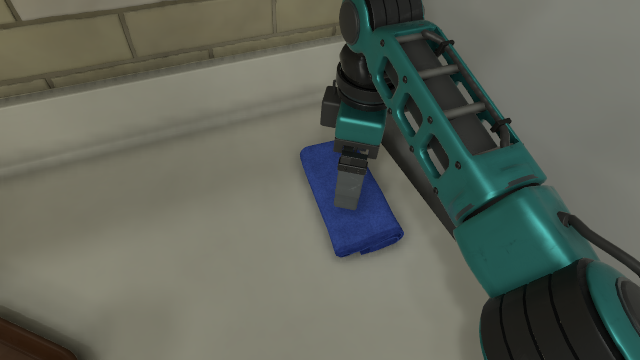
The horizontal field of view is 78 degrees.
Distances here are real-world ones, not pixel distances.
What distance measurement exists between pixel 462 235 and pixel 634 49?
26.2 cm

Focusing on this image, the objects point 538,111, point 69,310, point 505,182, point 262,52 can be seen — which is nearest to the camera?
point 505,182

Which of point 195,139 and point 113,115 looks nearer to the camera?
point 113,115

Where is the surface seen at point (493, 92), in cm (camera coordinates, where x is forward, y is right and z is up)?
(52.7, 23.0, 11.6)

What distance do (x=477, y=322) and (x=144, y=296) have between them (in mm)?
387

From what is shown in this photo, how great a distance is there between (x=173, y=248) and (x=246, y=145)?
199 millimetres

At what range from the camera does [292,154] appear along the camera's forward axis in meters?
0.62

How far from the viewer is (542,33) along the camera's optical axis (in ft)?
1.44

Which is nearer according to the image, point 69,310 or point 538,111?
point 69,310

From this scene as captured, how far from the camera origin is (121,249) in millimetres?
493

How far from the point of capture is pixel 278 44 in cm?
62.2

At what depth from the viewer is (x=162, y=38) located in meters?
0.54

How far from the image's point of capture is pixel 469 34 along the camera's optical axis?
536mm

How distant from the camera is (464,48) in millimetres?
552

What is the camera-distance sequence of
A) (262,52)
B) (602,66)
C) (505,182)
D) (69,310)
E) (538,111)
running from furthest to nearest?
(262,52) > (538,111) > (69,310) > (602,66) > (505,182)

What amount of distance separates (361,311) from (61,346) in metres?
0.32

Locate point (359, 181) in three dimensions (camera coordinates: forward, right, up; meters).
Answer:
(0.443, 0.044, -0.002)

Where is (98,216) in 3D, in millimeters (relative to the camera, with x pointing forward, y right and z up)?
(522, -292, -48)

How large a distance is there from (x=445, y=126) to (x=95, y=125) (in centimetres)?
50.2

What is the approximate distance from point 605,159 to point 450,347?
0.852 ft

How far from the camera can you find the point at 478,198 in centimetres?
26.0

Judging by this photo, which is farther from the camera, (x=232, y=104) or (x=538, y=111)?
(x=232, y=104)

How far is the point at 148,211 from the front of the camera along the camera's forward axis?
0.53m
